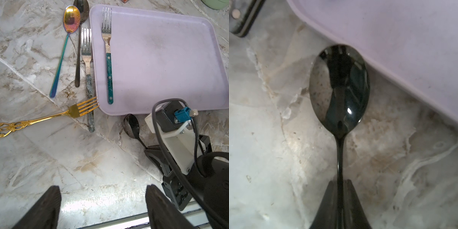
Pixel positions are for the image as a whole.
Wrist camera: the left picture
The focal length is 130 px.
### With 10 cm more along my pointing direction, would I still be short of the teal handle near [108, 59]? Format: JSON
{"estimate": true}

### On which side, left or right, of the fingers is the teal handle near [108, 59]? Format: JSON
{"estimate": "right"}

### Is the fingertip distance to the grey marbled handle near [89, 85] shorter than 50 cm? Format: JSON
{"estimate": true}

